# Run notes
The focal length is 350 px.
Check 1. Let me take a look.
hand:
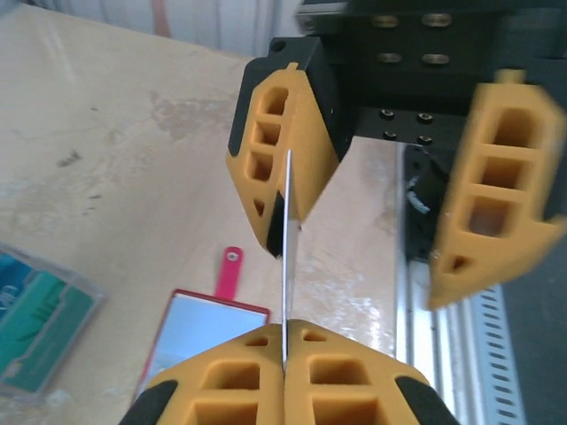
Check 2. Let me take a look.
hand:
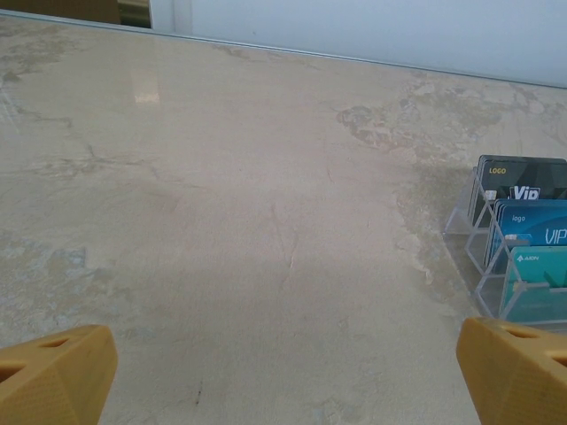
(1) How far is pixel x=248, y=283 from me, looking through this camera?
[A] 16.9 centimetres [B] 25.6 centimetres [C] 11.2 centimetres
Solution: B
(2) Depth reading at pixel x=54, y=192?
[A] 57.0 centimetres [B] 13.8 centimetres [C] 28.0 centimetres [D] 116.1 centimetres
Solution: C
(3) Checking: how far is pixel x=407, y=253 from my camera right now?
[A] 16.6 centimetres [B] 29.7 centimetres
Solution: B
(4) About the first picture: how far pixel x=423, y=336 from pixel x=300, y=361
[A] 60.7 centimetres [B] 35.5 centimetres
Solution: B
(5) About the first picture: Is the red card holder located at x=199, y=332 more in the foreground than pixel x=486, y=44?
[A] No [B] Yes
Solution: A
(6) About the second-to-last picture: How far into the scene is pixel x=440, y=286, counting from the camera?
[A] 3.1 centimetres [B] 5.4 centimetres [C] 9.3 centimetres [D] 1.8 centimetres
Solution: C
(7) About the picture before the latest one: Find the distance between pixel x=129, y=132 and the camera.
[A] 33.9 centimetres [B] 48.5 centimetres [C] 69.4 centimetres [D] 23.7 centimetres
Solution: B
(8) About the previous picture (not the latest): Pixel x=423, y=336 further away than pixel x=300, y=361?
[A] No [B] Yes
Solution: B
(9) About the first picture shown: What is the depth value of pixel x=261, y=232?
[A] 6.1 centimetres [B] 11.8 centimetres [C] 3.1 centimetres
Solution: B
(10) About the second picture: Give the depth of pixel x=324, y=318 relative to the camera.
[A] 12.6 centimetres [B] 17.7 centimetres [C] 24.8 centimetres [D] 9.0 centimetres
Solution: C
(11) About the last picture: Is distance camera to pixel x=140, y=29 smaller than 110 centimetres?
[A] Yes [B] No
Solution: A
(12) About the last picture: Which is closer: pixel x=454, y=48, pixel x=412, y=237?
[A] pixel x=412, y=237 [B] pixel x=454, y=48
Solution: A
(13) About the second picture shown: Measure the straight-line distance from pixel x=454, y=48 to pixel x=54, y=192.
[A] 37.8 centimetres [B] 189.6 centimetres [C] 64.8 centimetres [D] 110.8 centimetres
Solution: C
